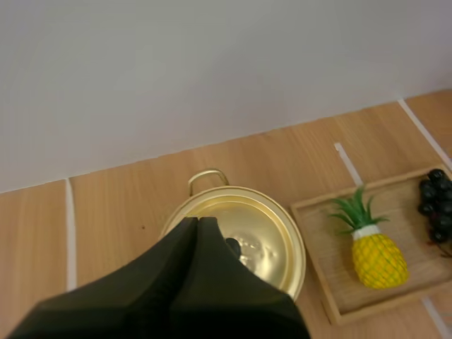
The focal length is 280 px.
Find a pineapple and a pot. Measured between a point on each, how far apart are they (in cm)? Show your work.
Pineapple: at (380, 265), depth: about 32.0 cm
Pot: at (250, 217), depth: about 34.0 cm
Gap across the image: about 16.1 cm
Depth gap = 34.0 - 32.0 = 2.0 cm
Distance = sqrt(gap across the image^2 + depth gap^2) = sqrt(16.1^2 + 2.0^2) = 16.2 cm
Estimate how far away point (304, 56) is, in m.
0.364
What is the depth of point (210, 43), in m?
0.305
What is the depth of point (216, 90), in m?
0.373
